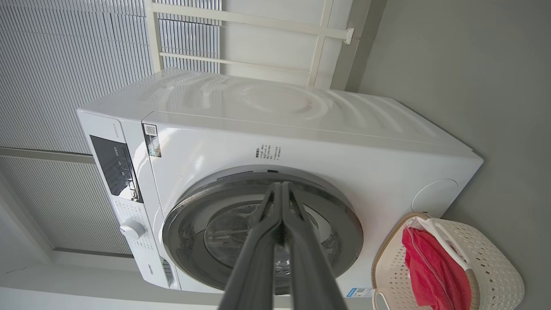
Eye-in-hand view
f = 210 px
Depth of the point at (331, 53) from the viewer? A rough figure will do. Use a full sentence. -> From the viewpoint of this photo, the point at (331, 53) is 49 inches away.
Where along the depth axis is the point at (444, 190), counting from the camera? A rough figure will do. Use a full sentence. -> The z-distance from the camera to the point at (444, 190) is 19 inches.
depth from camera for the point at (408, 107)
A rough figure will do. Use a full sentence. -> The point at (408, 107) is at a depth of 29 inches.
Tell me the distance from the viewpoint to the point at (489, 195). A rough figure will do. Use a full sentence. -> The depth of the point at (489, 195) is 18 inches.
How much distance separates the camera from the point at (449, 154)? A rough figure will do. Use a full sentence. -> In this image, the depth of the point at (449, 154) is roughly 17 inches.
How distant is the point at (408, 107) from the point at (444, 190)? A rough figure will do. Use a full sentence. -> The actual distance between the point at (444, 190) and the point at (408, 107) is close to 15 inches.
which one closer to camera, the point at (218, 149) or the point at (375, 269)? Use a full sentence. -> Between the point at (375, 269) and the point at (218, 149), the nearer to the camera turns out to be the point at (218, 149).
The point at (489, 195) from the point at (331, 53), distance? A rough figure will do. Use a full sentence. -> The estimated distance from the point at (331, 53) to the point at (489, 195) is 44 inches.
